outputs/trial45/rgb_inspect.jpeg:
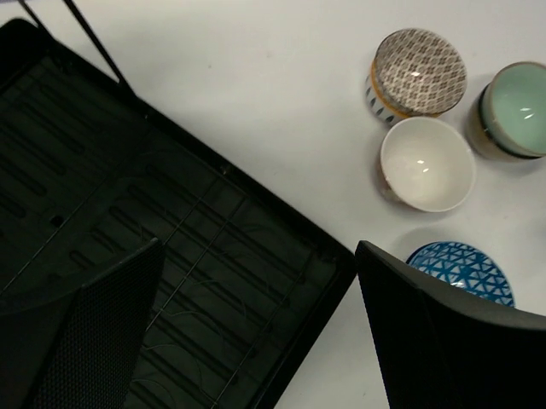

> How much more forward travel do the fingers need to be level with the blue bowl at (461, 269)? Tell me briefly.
Around 108 millimetres to go.
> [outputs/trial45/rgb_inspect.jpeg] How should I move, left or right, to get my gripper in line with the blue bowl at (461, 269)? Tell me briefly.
It's right for the blue bowl at (461, 269).
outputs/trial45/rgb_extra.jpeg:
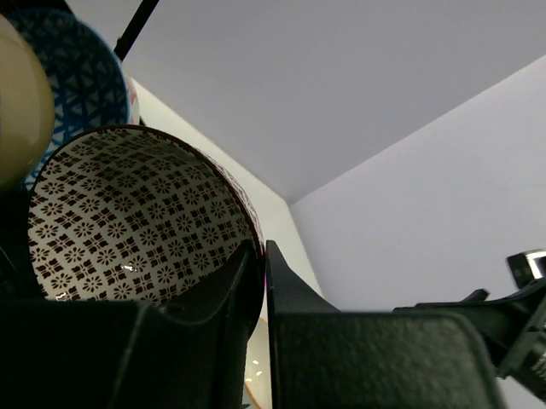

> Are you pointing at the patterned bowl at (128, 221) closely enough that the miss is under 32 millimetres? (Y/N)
N.
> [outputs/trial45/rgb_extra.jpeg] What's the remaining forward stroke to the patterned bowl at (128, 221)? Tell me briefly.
Around 30 millimetres forward.
